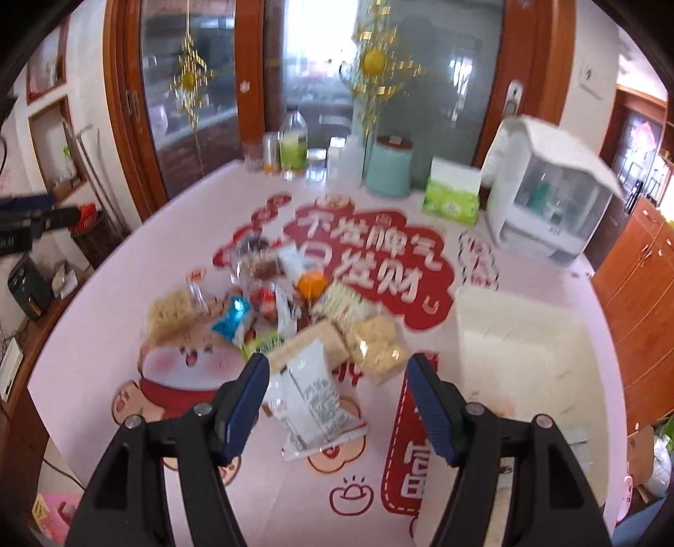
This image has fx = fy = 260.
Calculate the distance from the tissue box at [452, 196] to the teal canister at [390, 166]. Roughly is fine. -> 15 cm.
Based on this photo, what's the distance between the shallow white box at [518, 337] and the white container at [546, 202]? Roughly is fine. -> 30 cm.
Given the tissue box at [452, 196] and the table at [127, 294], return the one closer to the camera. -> The table.
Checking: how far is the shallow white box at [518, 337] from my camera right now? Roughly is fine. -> 32 cm.
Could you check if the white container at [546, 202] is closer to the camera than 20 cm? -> Nope.
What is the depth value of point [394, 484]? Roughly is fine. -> 21 cm.
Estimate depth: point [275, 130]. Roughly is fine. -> 64 cm.
